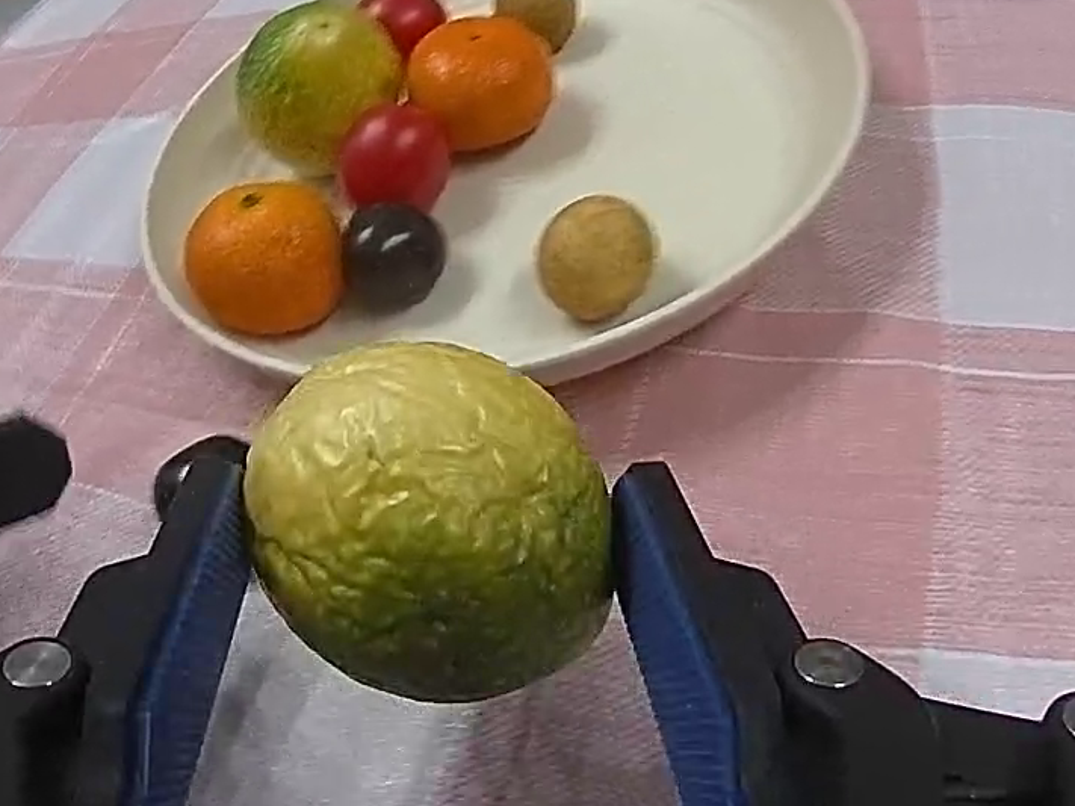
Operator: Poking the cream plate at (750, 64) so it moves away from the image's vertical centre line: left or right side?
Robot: left
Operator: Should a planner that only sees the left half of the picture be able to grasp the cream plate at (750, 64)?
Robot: no
